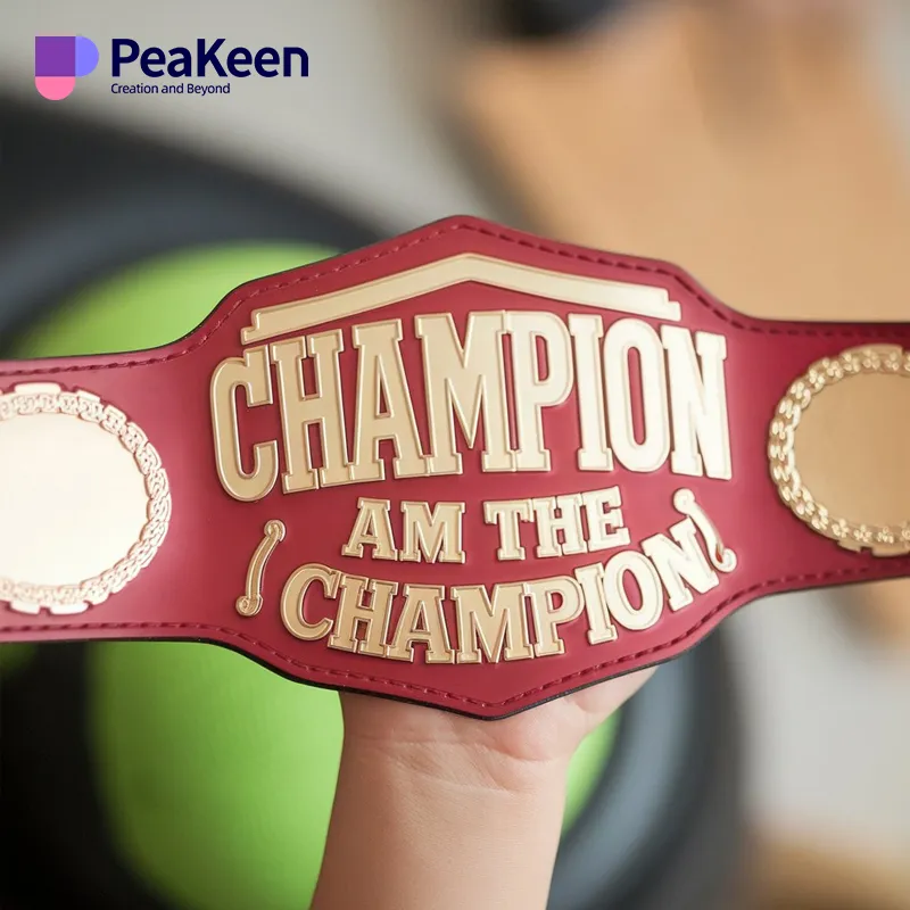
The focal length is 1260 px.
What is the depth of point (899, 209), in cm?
34.7
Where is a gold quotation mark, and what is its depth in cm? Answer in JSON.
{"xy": [258, 569], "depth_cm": 32.3}
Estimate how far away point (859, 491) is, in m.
0.33
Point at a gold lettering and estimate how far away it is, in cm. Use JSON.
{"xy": [383, 405], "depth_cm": 32.0}
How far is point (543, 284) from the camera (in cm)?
32.2
